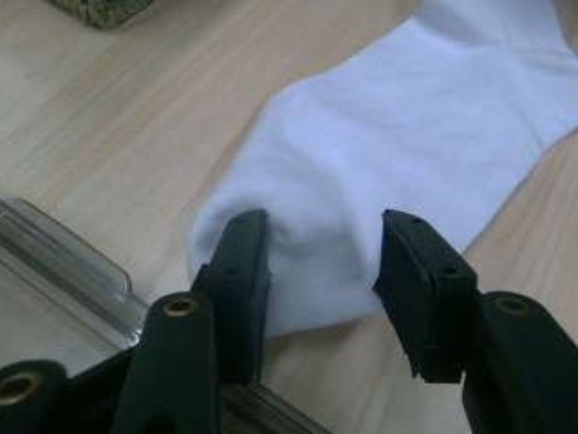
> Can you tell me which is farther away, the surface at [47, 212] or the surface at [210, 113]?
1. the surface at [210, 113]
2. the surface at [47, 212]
1
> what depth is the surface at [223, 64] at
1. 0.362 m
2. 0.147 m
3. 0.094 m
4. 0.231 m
2
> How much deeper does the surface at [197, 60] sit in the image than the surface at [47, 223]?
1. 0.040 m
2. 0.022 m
1
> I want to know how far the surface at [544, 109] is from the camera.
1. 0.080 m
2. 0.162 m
2
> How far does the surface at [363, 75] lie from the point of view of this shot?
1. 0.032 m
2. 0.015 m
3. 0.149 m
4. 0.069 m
3
